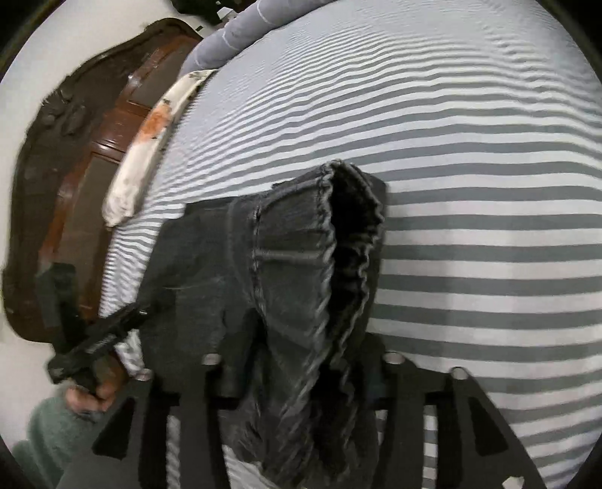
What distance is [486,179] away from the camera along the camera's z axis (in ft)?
0.311

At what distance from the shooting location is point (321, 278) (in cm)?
7.5

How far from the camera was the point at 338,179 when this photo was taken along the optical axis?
0.273ft

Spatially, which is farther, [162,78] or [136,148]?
[162,78]

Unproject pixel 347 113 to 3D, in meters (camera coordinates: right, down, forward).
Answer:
(0.041, -0.122, 0.170)

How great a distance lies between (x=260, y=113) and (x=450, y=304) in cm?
29.4

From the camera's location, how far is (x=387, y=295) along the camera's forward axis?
0.115 m

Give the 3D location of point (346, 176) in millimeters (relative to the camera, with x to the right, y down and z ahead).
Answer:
(17, -30, 82)

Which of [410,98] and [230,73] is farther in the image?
[230,73]

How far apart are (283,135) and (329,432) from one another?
0.790 feet

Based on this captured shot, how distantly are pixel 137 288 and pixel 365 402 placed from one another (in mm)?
434

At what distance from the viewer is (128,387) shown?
5.7 centimetres

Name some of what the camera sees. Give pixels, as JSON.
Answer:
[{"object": "brown wooden headboard", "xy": [87, 158]}]

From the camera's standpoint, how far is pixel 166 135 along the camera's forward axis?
561mm

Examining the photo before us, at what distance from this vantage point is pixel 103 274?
0.717m

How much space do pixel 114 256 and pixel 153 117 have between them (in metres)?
0.492

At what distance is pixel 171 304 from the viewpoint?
217 millimetres

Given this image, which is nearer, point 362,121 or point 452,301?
point 452,301
